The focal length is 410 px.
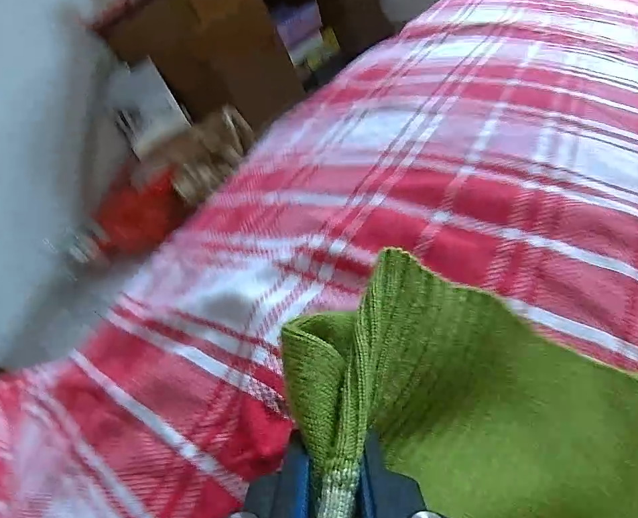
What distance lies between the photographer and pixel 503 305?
153mm

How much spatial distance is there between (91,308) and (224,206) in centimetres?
129.9

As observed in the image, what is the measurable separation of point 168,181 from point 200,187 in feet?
0.444

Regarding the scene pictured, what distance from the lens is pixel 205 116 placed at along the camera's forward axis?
1477 millimetres

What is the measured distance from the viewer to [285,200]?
0.273 meters

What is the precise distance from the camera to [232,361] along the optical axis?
0.624ft

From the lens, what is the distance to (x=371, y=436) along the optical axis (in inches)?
4.18

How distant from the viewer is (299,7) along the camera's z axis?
156.0 centimetres

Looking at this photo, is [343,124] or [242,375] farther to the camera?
[343,124]

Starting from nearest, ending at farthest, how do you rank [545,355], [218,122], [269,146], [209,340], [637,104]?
[545,355] < [209,340] < [637,104] < [269,146] < [218,122]

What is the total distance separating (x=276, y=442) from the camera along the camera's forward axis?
159 millimetres

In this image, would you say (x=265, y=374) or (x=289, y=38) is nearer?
(x=265, y=374)

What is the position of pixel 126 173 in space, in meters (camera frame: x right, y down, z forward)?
(-0.783, -0.382, 1.556)

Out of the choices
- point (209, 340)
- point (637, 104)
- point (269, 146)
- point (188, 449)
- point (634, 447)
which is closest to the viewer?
point (634, 447)

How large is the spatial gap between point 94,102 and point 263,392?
170.0 centimetres

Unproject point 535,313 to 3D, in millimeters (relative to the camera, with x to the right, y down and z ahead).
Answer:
(93, 20, 160)

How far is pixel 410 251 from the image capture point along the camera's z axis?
0.203 meters

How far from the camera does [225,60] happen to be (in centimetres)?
126.2

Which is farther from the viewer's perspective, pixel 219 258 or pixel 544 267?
pixel 219 258

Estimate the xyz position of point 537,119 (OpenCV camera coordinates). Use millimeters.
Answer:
(148, -103, 247)

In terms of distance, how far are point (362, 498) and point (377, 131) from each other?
0.258 meters

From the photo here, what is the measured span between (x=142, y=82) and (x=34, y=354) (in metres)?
1.125

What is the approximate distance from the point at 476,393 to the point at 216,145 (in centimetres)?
131.6
